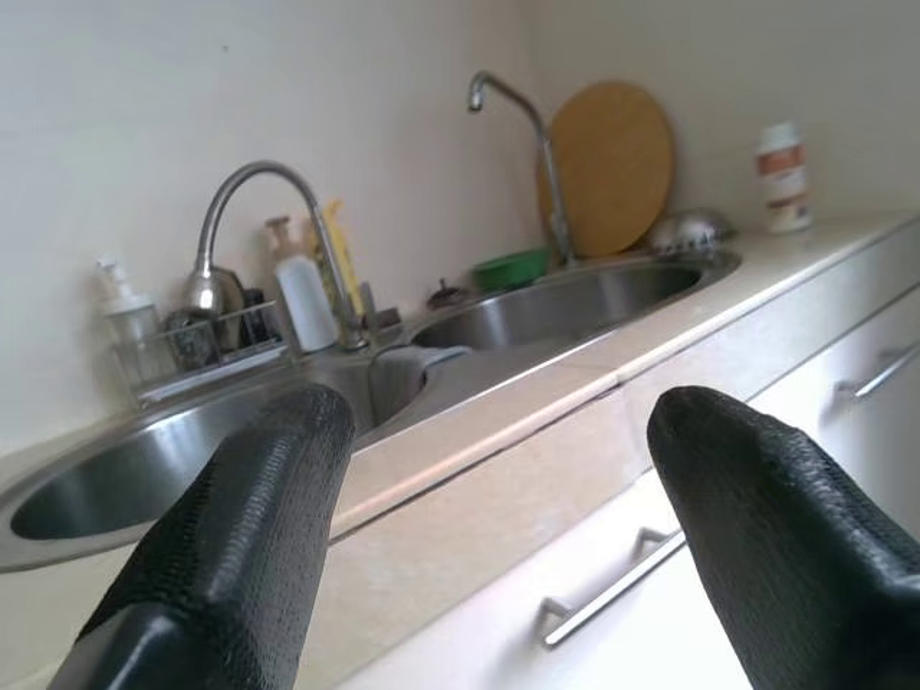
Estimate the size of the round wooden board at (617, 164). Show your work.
Physical size ≈ 26.1 cm
Endpoints: (601, 84), (633, 243)
Apparent size = √((633 − 601)² + (243 − 84)²) = 162 px
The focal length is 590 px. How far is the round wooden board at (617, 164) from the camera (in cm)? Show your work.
Depth = focal length × physical size / apparent size = 590 × 26.1 / 162 = 95.1 cm
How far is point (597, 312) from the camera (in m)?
0.882
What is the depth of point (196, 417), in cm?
68.1
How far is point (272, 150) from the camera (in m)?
0.815
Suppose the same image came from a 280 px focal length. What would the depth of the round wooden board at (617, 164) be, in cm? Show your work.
Depth = focal length × physical size / apparent size = 280 × 26.1 / 162 = 45.1 cm
